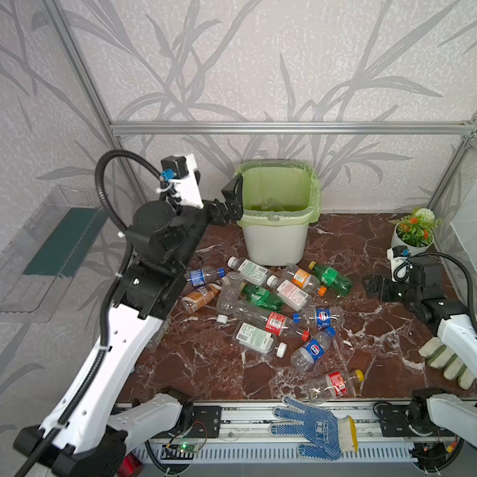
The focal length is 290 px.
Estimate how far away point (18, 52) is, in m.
0.655
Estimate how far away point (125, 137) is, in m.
1.009
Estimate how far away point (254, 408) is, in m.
0.788
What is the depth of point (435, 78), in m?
0.879
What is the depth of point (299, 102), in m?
0.931
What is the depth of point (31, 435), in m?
0.364
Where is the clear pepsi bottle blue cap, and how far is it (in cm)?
(312, 351), 81.9 cm
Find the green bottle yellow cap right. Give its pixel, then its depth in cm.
(340, 285), 96.1 cm
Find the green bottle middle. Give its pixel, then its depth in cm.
(261, 297), 94.7 cm
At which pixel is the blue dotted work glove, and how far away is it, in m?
(334, 435), 0.725 m
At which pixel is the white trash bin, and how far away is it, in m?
(266, 245), 0.993 m
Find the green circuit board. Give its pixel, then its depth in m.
(184, 446), 0.720 m
